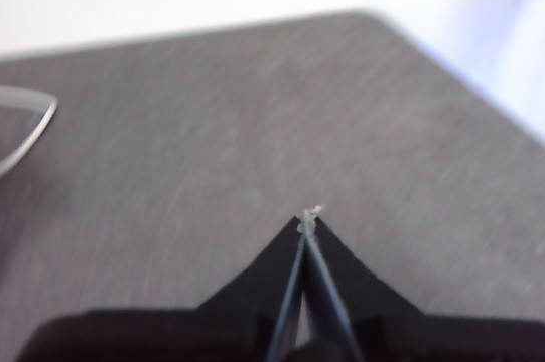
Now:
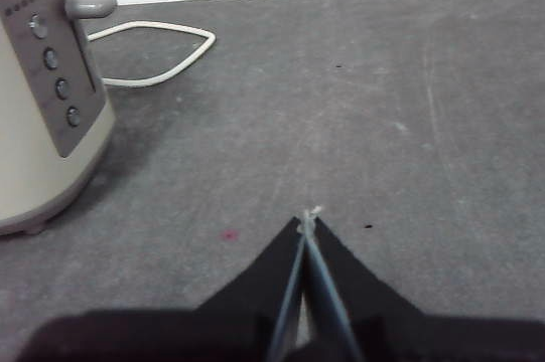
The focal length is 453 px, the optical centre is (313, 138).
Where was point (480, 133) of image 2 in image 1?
[319, 194]
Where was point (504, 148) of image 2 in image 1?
[338, 207]
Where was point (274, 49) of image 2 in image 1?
[122, 115]
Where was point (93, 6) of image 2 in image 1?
out of view
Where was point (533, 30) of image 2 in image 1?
[357, 75]
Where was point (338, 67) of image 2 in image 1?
[191, 132]
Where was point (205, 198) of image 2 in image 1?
hidden
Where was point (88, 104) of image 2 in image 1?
out of view
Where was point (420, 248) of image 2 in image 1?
hidden
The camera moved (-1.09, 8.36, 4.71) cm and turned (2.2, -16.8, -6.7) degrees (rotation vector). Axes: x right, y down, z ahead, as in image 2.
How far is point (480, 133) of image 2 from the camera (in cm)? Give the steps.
Same point in image 1: (319, 194)
Lens distortion: small
Without the rotation = (319, 194) rotated by (-2.2, 16.8, 6.7) degrees = (448, 223)
Disparity in y = 223 - 133 = 90 px
Pixels from centre = 223 - 138 = 85 px
Depth = (focal length * move down - pixels from centre * move ahead) / disparity = (453 * 8.36 - 85 * 4.71) / 90 = (3787.08 - 400.35) / 90 = 3386.73 / 90 = 37.6 cm
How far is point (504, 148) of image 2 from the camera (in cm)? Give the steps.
Same point in image 1: (338, 207)
Lens distortion: small
Without the rotation = (338, 207) rotated by (-2.2, 16.8, 6.7) degrees = (468, 240)
Disparity in y = 240 - 148 = 92 px
Pixels from centre = 240 - 138 = 102 px
Depth = (focal length * move down - pixels from centre * move ahead) / disparity = (453 * 8.36 - 102 * 4.71) / 92 = (3787.08 - 480.42) / 92 = 3306.66 / 92 = 35.9 cm
